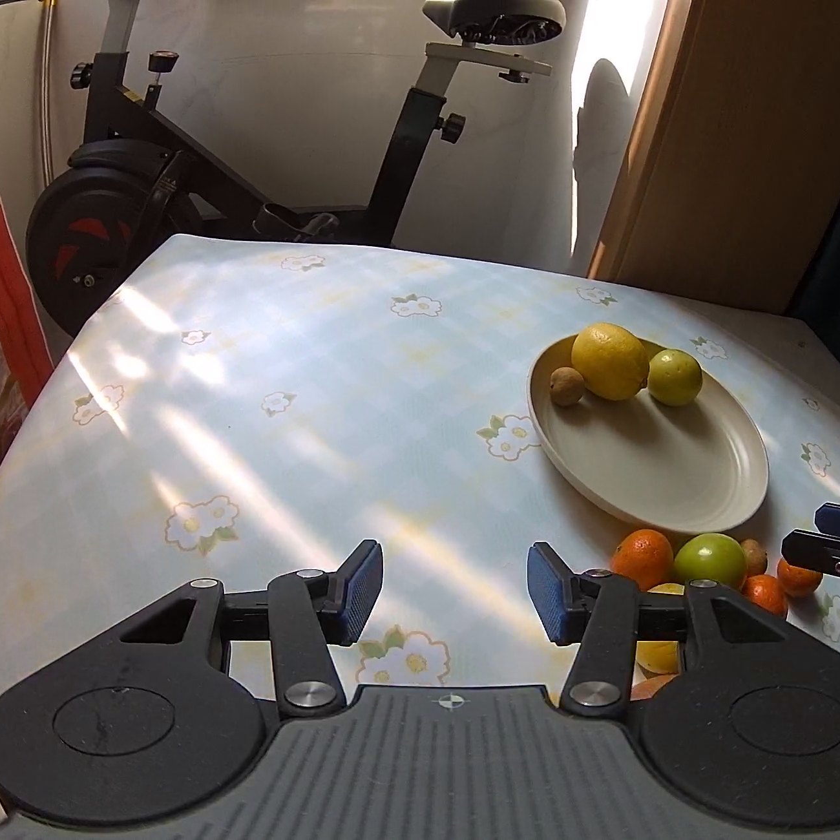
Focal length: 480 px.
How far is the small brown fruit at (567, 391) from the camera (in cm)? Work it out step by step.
Physical span ≈ 2.9 cm
Edges: (561, 366), (571, 406)
Span in pixels = √((571 - 561)² + (406 - 366)²) = 41 px
Depth = focal length × physical span / span in pixels = 480 × 2.9 / 41 = 34.0 cm
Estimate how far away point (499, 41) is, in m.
0.574
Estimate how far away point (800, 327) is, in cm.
56.9
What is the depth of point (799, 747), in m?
0.040
